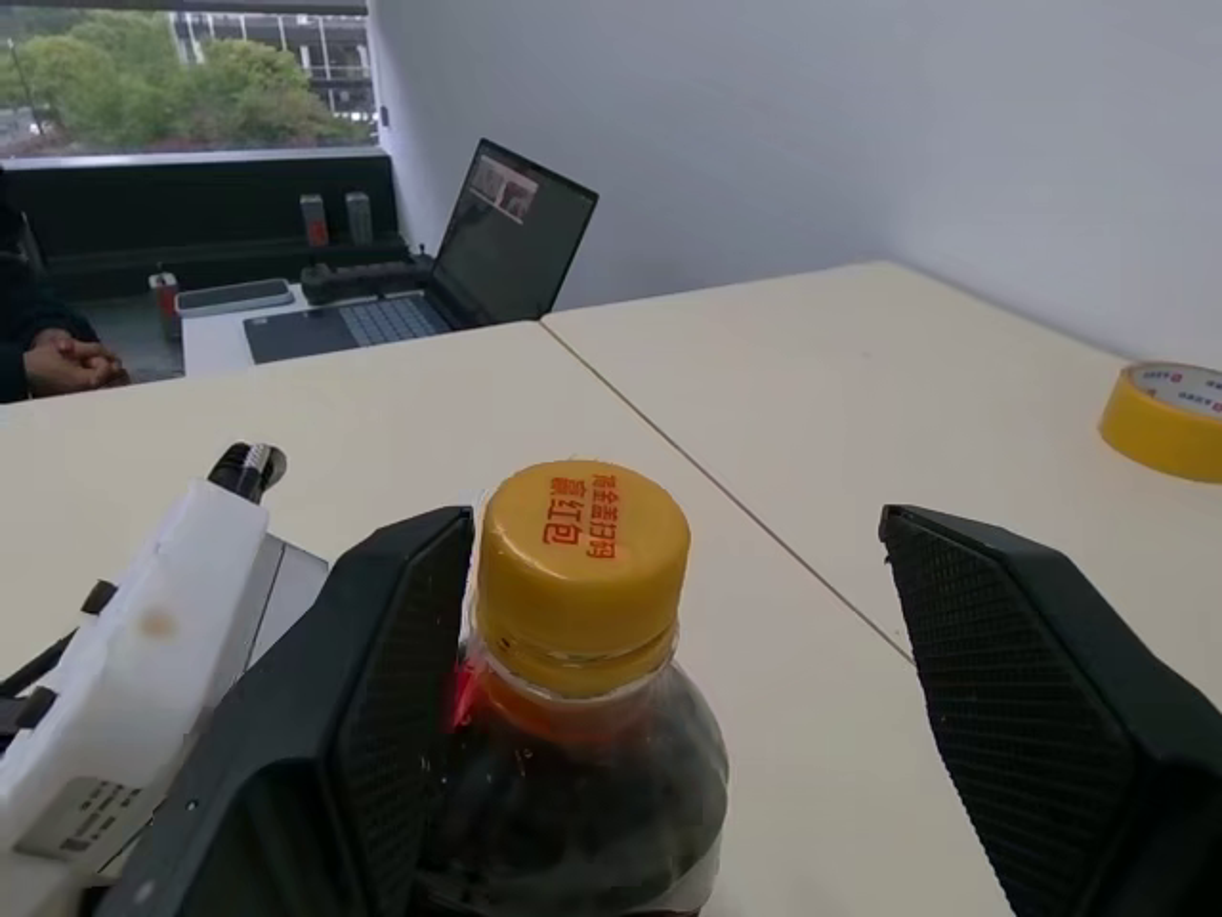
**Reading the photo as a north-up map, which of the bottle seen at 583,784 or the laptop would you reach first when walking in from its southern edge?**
the bottle

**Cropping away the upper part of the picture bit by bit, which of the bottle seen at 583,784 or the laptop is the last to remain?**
the bottle

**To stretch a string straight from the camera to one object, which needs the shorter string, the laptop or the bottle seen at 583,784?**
the bottle

